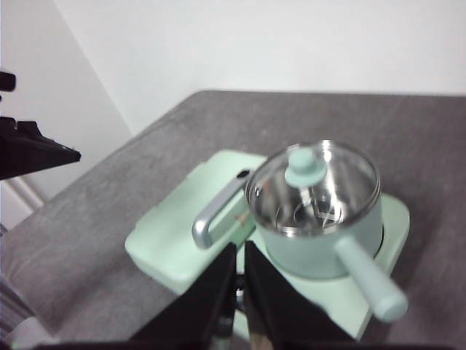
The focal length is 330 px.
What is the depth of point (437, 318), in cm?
37.0
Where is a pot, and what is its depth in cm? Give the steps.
Location: (313, 196)
Edges: (296, 274), (348, 146)
Size in the image = sqrt((348 - 296)^2 + (274 - 146)^2) = 138 px
True size ≈ 16.9 cm
Distance = focal length * true size / size in the image = 330 * 16.9 / 138 = 40.4 cm
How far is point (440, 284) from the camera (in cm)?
39.8
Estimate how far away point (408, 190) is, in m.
0.521
